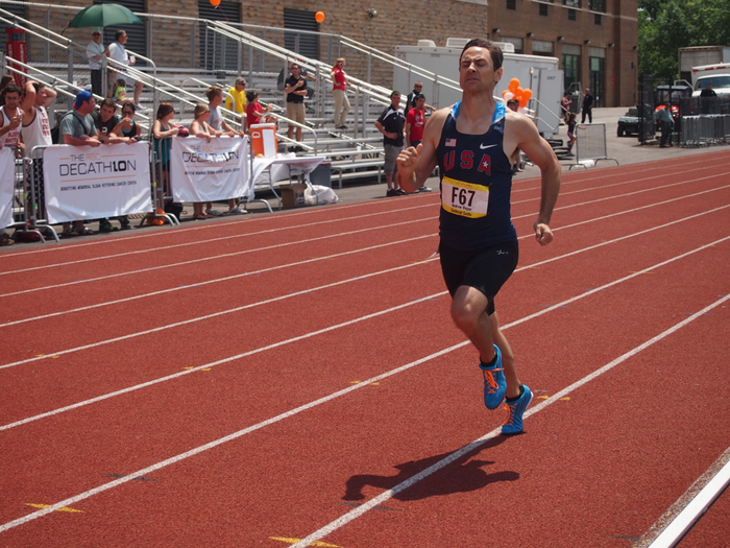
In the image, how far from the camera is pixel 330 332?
714cm

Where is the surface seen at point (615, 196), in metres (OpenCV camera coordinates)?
(4.91, -1.51, 17.19)

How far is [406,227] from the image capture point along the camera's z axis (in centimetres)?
1345

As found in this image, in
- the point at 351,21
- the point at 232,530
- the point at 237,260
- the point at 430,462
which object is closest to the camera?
the point at 232,530

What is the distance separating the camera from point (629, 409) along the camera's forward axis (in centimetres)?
517

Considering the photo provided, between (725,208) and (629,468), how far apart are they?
39.1 ft

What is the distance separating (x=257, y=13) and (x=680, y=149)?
632 inches

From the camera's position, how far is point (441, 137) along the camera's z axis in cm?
460

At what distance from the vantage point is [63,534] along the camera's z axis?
371 centimetres

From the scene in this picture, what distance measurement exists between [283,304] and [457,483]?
13.9ft

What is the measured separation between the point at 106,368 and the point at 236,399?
1270 mm

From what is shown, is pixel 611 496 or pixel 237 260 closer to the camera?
pixel 611 496

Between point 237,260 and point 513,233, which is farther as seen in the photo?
point 237,260

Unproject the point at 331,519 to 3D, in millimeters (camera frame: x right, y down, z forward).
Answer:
(-147, 1063, 3807)

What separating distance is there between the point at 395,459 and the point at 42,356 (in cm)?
334

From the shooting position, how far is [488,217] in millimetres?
4527

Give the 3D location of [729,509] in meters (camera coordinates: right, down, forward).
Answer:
(1.60, 1.04, 3.86)

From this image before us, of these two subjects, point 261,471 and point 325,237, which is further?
point 325,237

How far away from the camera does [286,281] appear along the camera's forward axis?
30.5ft

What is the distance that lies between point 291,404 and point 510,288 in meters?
3.91

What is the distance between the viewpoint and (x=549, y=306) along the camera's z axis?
793 cm

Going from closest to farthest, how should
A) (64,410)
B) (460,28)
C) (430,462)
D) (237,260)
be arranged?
(430,462) → (64,410) → (237,260) → (460,28)

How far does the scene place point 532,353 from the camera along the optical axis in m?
6.43
